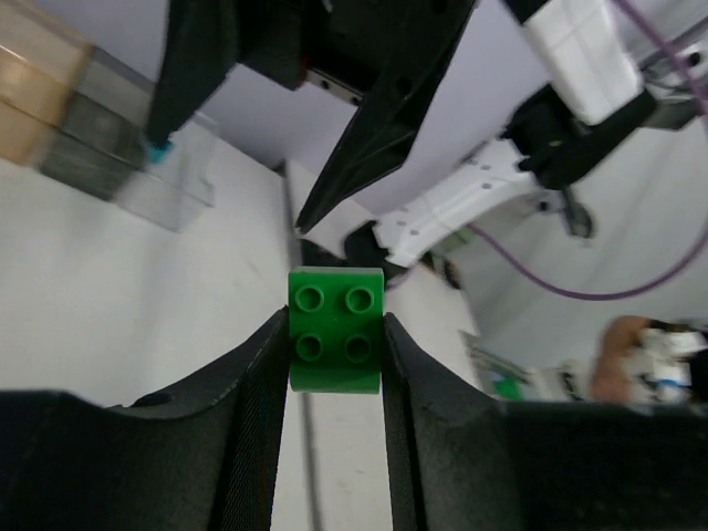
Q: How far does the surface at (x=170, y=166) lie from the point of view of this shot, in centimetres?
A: Estimated at 53.1 centimetres.
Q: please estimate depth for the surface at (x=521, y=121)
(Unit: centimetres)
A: Somewhere near 46.7 centimetres.
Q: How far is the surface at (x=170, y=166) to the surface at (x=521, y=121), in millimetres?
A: Somewhere around 414 millimetres.
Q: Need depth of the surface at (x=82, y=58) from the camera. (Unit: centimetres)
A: Approximately 47.9 centimetres.
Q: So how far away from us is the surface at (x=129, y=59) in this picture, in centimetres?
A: Looks like 60.3 centimetres.
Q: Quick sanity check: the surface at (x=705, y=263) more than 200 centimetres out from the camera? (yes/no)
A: no
